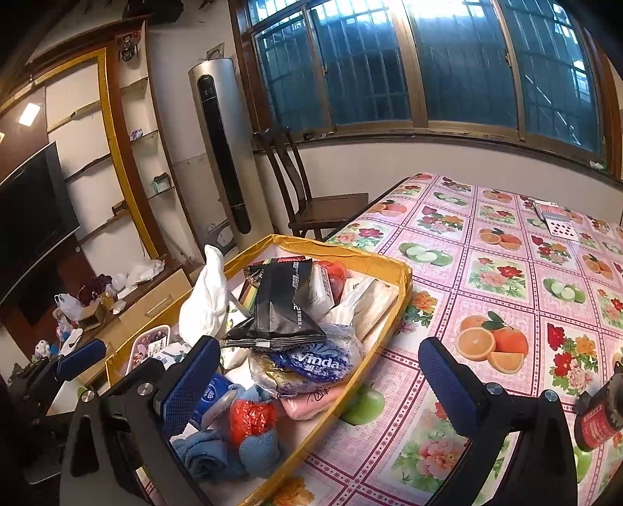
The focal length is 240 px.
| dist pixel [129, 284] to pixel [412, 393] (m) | 1.84 |
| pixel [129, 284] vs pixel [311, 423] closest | pixel [311, 423] |
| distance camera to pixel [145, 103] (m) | 1.09 |
